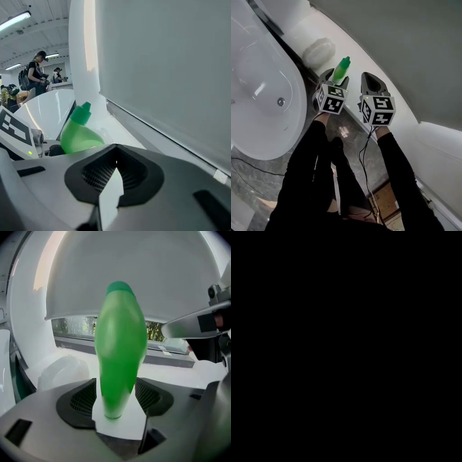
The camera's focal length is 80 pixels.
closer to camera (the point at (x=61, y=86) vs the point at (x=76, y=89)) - the point at (x=76, y=89)
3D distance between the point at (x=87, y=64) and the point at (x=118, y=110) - 38.4 cm
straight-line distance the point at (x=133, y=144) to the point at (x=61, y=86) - 144.7 cm
